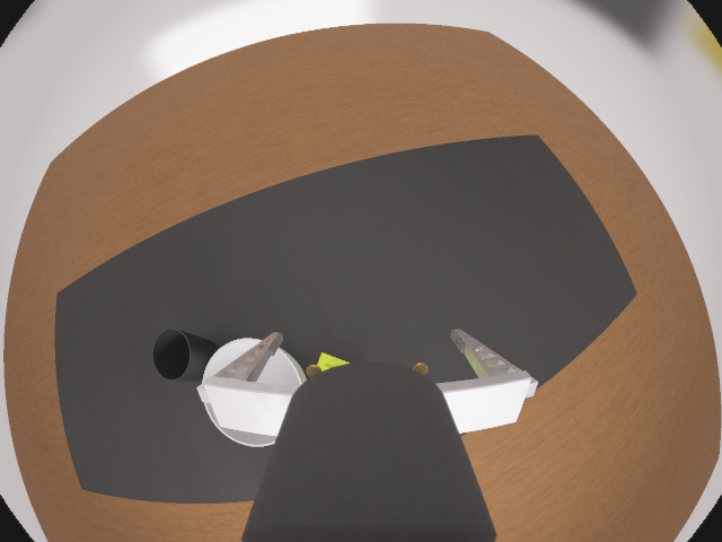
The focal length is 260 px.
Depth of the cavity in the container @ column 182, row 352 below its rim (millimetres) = 87
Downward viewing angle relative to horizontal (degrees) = 68
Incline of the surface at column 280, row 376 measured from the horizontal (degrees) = 0
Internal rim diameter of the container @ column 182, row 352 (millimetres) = 68
